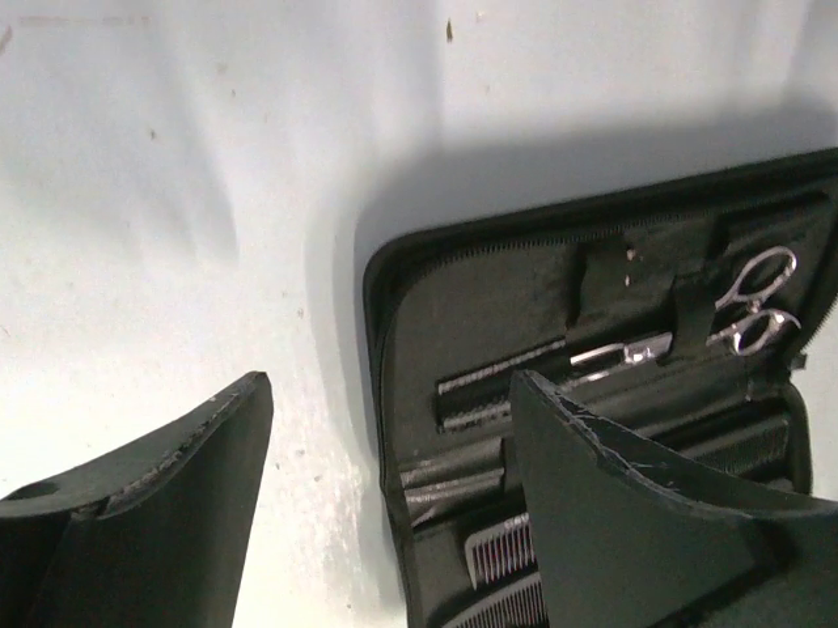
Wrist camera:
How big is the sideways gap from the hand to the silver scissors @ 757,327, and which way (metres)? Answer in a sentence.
The lateral offset of the silver scissors @ 757,327 from the gripper fingertips is 0.16 metres to the right.

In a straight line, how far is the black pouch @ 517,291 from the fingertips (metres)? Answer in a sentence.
The separation between the fingertips and the black pouch @ 517,291 measures 0.07 metres.

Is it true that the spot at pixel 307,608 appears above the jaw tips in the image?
No.

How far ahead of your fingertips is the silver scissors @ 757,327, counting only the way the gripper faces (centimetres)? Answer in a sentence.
The gripper's remaining advance to be level with the silver scissors @ 757,327 is 7 centimetres.

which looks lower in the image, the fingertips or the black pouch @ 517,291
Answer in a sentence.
The fingertips are lower in the image.

